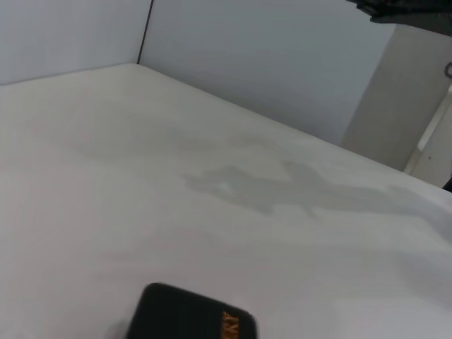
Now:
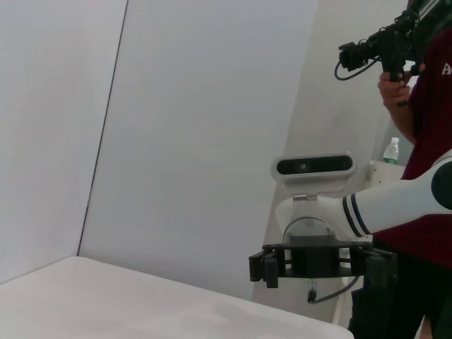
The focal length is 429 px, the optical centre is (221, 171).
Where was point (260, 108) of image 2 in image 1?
out of view
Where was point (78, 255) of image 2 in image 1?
[137, 63]
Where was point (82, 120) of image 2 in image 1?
out of view
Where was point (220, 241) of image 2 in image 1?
[316, 70]
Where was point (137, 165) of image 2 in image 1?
out of view
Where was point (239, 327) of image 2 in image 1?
[334, 176]
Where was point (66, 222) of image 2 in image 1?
[124, 11]
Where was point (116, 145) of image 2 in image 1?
out of view
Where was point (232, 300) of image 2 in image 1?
[320, 144]
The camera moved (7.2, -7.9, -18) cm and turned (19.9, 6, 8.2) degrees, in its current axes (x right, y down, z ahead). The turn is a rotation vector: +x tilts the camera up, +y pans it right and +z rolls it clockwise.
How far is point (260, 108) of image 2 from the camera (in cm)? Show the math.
In image 1: out of view, so can't triangulate
Estimated depth ≈ 89.5 cm
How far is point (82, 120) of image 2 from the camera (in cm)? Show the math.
In image 1: out of view, so can't triangulate
Estimated depth ≈ 79.6 cm
